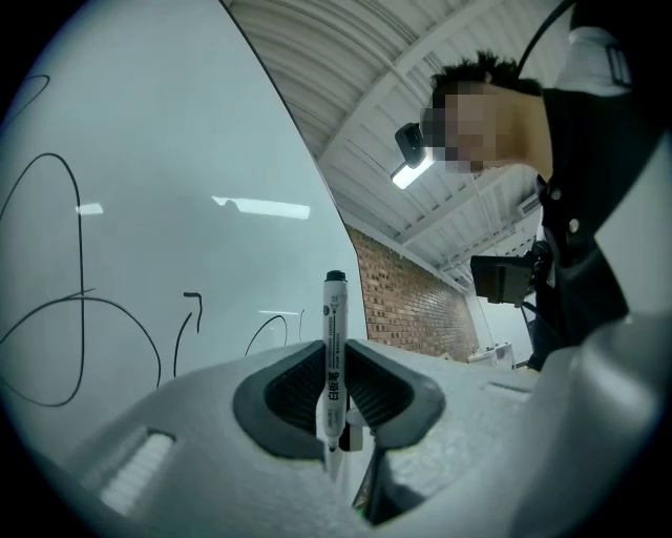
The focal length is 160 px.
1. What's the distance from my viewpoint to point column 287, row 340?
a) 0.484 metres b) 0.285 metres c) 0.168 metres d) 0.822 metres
c
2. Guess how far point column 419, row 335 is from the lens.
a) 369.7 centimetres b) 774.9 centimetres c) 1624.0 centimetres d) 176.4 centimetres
d
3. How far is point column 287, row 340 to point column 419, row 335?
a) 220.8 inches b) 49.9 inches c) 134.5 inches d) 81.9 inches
d
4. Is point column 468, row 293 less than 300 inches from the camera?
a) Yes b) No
a
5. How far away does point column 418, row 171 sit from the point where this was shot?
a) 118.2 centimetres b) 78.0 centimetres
a
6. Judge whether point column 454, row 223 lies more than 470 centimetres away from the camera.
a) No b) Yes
a
